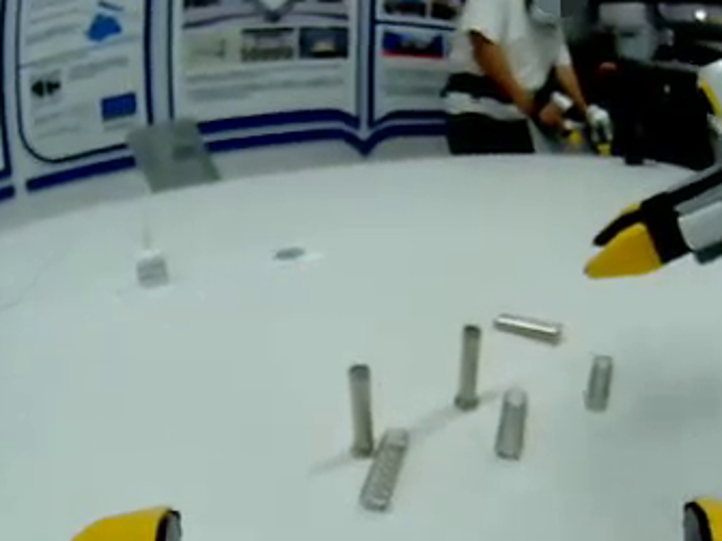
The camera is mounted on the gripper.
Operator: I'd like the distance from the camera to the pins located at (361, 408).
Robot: 0.240 meters
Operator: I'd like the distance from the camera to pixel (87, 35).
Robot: 1.619 meters
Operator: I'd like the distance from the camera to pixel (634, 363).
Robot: 0.315 meters
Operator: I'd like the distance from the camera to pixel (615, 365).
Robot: 0.317 meters
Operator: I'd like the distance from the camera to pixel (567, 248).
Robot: 0.570 meters
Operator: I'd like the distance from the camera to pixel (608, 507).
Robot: 0.194 meters
